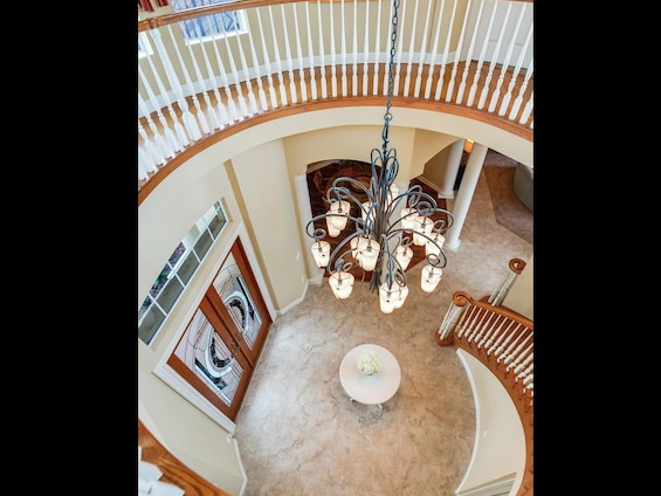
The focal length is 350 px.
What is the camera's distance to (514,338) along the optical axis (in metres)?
3.41

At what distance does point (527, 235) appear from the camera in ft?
20.6

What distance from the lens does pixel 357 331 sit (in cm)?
518

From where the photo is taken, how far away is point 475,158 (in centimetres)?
534

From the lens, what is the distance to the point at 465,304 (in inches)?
154

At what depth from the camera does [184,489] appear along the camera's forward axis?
120 centimetres

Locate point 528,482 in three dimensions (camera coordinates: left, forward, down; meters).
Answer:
(-1.28, 2.18, 1.52)

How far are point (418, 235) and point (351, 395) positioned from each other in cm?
275

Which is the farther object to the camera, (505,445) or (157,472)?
(505,445)

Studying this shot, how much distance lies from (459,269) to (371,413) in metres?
2.85

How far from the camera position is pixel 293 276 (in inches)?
208

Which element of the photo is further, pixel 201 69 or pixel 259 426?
pixel 259 426

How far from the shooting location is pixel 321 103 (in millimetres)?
3494

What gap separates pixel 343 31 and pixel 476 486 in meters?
4.61

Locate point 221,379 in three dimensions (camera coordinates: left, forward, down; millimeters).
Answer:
(1296, 4091, 1571)

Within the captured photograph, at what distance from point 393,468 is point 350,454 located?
520 mm

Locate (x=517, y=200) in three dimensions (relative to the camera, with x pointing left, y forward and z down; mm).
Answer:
(-3861, 7100, -973)

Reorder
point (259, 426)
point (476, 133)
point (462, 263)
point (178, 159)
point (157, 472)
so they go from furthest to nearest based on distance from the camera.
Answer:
1. point (462, 263)
2. point (259, 426)
3. point (476, 133)
4. point (178, 159)
5. point (157, 472)

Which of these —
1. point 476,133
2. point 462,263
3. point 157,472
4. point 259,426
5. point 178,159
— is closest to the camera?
point 157,472

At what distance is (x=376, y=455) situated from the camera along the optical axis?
13.2 ft

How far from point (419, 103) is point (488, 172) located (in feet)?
16.8

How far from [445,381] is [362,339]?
127 cm

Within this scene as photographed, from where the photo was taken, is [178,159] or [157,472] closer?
[157,472]
